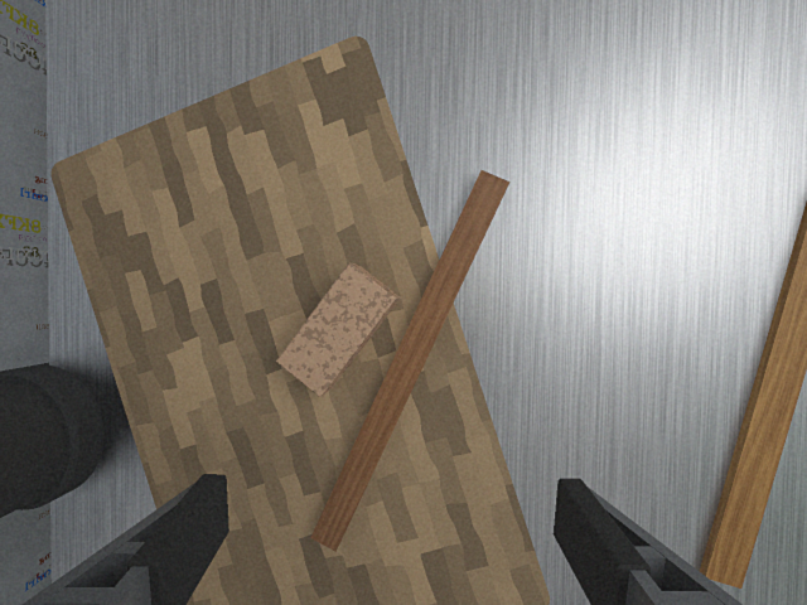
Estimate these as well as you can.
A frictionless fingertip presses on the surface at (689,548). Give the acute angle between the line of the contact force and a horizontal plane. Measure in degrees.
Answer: 90 deg
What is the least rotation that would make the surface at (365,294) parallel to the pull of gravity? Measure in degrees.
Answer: 90 deg
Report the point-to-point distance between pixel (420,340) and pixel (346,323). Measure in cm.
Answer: 4.4 cm
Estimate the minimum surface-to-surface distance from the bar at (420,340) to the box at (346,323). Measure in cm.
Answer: 1.1 cm
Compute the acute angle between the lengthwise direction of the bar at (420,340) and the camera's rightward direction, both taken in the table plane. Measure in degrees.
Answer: 65 deg
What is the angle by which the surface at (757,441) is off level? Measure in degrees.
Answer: 0 deg
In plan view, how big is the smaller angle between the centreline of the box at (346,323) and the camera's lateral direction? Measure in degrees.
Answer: 52 deg
